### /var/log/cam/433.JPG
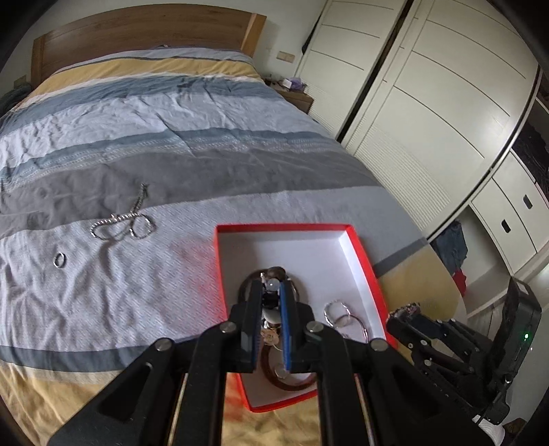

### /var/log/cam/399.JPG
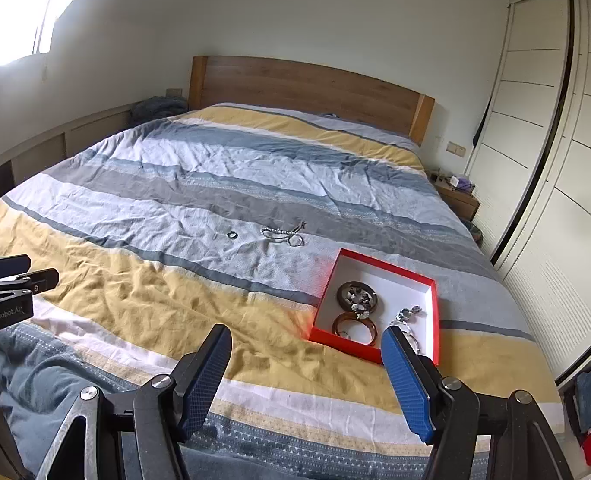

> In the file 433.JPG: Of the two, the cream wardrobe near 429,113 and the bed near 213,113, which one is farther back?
the cream wardrobe
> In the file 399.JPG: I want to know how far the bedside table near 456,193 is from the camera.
163.0 cm
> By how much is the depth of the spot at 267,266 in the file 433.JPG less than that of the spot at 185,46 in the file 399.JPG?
134.1 cm
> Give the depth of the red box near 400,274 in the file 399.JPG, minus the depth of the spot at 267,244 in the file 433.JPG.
21.0 cm
